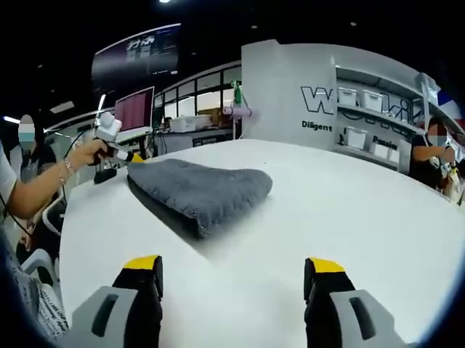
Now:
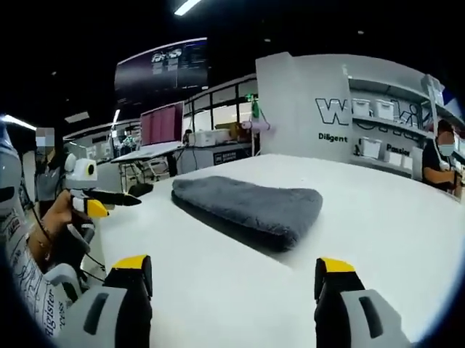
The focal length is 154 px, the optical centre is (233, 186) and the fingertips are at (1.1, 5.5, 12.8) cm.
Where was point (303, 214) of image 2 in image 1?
[231, 196]
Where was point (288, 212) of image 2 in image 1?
[218, 194]
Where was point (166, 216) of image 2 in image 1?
[117, 199]
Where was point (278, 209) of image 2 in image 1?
[210, 190]
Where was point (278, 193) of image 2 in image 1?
[219, 174]
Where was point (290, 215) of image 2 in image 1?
[219, 197]
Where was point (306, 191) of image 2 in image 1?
[252, 171]
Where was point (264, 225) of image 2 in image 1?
[179, 206]
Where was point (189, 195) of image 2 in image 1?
[137, 178]
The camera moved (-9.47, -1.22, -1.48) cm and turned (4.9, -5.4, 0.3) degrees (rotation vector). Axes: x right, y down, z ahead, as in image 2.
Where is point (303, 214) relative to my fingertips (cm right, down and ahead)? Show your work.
Same point in image 1: (231, 196)
Lens distortion: too large to triangulate
Depth ~ 22.4 cm
Right of the camera ~ 11.1 cm
Down from the camera ~ 4.5 cm
Offset = (right, down, depth) - fingertips = (11.1, 4.5, 22.4) - (1.1, 5.5, 12.8) = (10.0, -1.0, 9.6) cm
If I closed now, would that point be between the fingertips? no
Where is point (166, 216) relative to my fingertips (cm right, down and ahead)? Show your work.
Same point in image 1: (117, 199)
Lens distortion: too large to triangulate
Depth ~ 32.6 cm
Right of the camera ~ -15.6 cm
Down from the camera ~ 6.8 cm
Offset = (right, down, depth) - fingertips = (-15.6, 6.8, 32.6) - (1.1, 5.5, 12.8) = (-16.7, 1.3, 19.8) cm
If I closed now, would that point be between the fingertips? no
